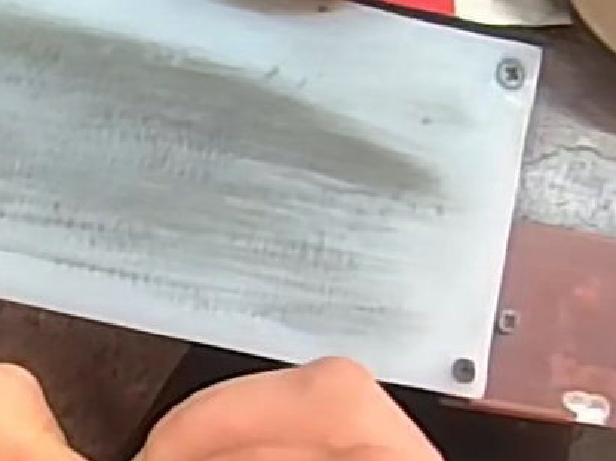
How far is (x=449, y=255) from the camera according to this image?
0.275 m

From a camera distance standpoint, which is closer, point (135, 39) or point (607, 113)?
point (135, 39)

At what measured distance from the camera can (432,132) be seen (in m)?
0.273

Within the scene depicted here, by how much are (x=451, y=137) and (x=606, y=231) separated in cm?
5.6

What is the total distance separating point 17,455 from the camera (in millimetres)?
181

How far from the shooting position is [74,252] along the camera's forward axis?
0.790 feet

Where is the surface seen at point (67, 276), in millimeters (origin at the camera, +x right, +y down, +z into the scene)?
(-58, 11, 241)

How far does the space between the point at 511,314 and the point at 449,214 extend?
34 millimetres

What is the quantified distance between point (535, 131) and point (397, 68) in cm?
4.5

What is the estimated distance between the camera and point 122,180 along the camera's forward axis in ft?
0.802

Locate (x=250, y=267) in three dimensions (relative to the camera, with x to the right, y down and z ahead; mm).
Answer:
(-15, 9, 257)

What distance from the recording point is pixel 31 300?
0.784ft

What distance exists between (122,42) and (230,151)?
0.039m

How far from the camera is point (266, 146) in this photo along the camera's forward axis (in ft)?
0.846

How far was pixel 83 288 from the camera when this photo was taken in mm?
242

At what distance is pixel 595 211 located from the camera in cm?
30.0

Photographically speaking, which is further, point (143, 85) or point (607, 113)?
point (607, 113)

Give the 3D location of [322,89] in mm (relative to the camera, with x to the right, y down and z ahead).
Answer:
(3, -36, 262)

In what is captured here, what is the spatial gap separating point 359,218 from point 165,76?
0.202 feet

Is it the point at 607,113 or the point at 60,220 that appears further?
the point at 607,113
